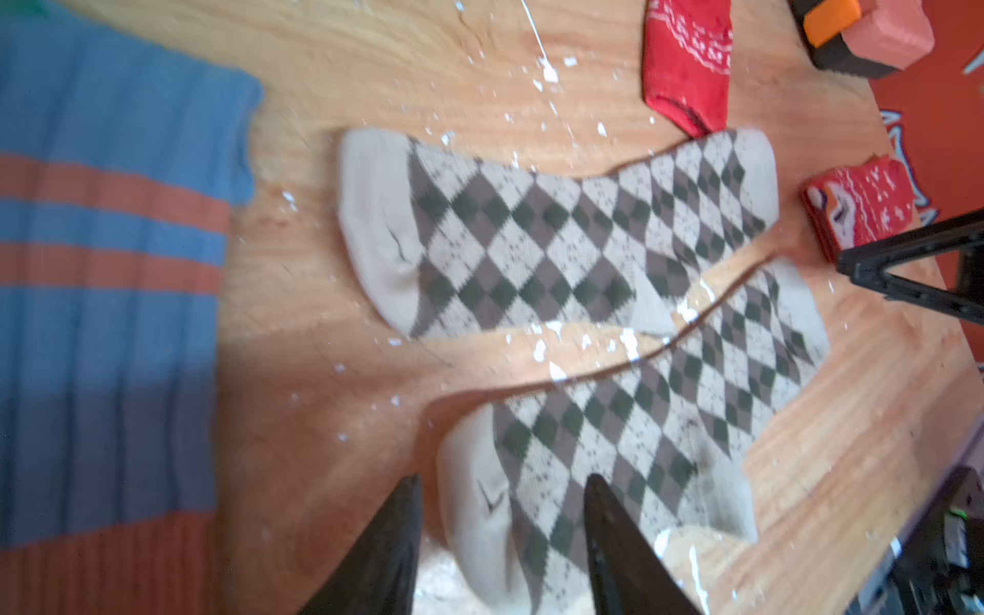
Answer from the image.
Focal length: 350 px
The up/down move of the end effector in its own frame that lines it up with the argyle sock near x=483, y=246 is 3.7 cm up.
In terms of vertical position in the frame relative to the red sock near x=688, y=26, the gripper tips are further down.
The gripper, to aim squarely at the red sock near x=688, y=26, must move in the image up.
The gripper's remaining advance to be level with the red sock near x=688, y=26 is 25.4 cm.
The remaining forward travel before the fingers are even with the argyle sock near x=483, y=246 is 8.6 cm.
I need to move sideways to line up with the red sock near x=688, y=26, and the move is 14.3 cm right.
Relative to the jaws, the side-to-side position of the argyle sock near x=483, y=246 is 0.7 cm left.
